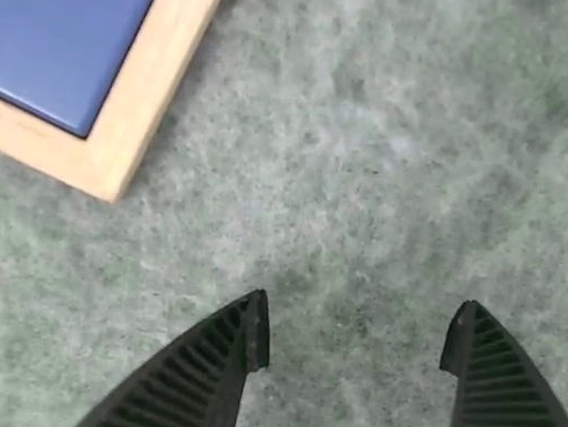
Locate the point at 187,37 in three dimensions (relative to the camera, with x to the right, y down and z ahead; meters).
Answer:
(-0.020, -0.037, 0.107)

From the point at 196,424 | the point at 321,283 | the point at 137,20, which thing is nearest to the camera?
the point at 196,424

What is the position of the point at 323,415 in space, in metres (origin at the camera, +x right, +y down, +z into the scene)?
(0.011, 0.053, 0.131)

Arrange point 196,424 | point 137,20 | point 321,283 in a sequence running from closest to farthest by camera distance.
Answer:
point 196,424
point 137,20
point 321,283

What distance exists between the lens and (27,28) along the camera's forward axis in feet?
0.342

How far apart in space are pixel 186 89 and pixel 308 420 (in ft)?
0.292

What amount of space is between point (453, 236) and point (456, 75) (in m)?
0.040

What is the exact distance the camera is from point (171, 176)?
0.120 metres

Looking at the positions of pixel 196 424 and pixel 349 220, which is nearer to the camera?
pixel 196 424

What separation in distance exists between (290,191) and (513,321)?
71 millimetres

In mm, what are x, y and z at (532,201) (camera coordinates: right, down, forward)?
(65, -3, 128)

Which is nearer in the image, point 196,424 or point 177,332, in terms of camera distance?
point 196,424

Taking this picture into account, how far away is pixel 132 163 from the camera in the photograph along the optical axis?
11.0cm

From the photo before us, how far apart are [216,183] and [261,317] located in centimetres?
3.4

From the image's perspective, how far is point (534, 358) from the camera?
13.6 cm

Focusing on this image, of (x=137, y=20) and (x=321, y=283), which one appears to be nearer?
(x=137, y=20)

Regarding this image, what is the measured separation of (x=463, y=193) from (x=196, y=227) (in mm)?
68

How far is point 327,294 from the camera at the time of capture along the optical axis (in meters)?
0.127

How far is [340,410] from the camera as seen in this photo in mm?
131

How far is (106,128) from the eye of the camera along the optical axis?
10.8cm

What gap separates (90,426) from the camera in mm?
81

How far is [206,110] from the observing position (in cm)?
11.9

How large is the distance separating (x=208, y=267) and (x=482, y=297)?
73 millimetres
